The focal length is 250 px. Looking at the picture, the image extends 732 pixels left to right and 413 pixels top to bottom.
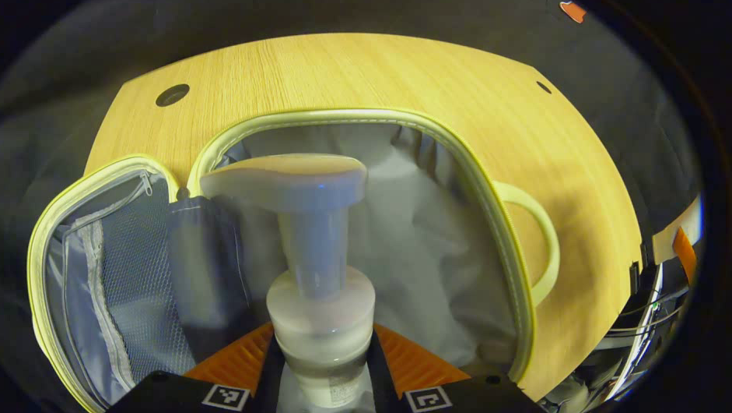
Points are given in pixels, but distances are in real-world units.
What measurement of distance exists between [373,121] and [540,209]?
0.270 metres

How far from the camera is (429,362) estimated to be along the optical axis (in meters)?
0.090

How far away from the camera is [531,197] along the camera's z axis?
0.985 ft

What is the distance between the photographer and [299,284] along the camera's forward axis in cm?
8.6

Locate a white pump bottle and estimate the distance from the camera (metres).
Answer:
(316, 277), 0.083 metres

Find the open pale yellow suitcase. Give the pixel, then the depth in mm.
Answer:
(506, 252), 178 mm

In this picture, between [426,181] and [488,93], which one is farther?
[488,93]

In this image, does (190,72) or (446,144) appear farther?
(190,72)

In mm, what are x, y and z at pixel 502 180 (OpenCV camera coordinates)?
(189, -43, 304)

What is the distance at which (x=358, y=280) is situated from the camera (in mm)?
101

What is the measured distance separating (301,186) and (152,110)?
1.258 feet

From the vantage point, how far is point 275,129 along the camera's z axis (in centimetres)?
19.2

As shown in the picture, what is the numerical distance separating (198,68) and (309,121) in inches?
12.20

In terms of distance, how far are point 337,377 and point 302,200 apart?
10.7 cm

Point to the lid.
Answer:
[98, 284]

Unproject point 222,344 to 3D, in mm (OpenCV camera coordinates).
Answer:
(-79, 90, 104)

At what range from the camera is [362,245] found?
213mm

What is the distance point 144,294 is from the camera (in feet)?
0.409

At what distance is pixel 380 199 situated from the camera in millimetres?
235

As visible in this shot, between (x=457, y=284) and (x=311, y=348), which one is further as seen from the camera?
(x=457, y=284)
